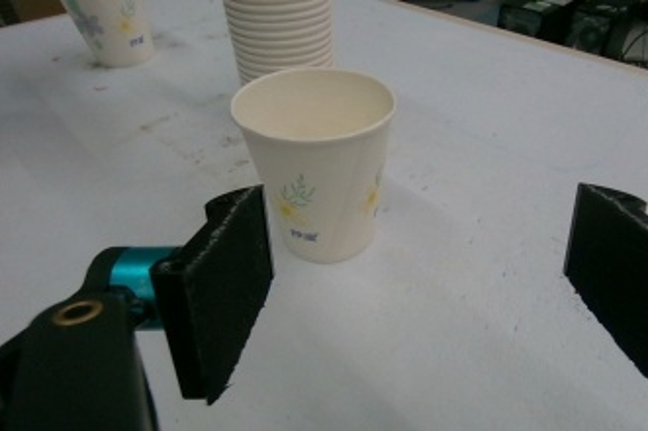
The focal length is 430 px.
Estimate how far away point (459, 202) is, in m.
0.265
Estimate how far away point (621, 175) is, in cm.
28.7
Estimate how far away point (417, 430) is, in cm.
16.6
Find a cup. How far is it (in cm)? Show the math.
Position in the image: (312, 112)
Edges: (313, 69), (313, 259)
Apparent size = 259 - 69 = 190 px
True size ≈ 9.7 cm
Distance from the camera = focal length × true size / apparent size = 430 × 9.7 / 190 = 22.0 cm
